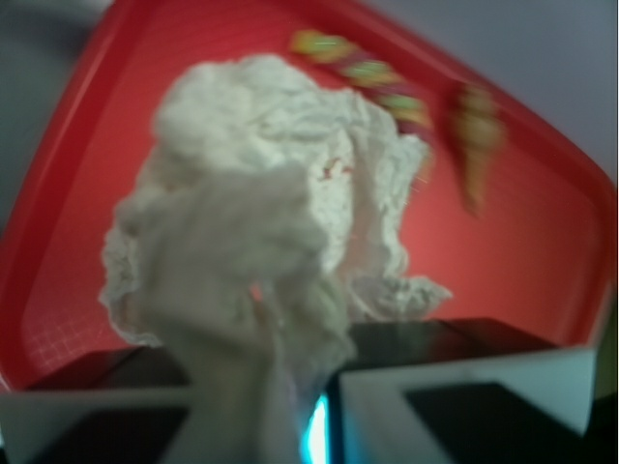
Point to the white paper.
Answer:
(262, 214)

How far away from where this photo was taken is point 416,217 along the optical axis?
0.20m

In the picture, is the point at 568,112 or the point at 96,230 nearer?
the point at 96,230

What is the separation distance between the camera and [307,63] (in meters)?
0.18

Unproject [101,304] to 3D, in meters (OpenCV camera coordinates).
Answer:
(-0.106, 0.037, 0.171)

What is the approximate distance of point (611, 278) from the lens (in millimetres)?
234

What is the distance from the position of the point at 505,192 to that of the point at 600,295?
13.3 cm

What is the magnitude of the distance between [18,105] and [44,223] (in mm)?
67

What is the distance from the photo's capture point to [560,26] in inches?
7.93

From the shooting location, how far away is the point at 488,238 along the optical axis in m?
0.21

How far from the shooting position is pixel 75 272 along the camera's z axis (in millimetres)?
167

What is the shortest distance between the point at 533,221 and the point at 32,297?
32.1 cm

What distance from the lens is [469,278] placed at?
21.1cm

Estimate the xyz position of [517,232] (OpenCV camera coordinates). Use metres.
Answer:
(0.156, -0.003, 0.215)

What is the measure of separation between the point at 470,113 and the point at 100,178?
216 mm

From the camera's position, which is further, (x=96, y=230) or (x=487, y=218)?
(x=487, y=218)

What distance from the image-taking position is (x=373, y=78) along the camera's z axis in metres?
0.18
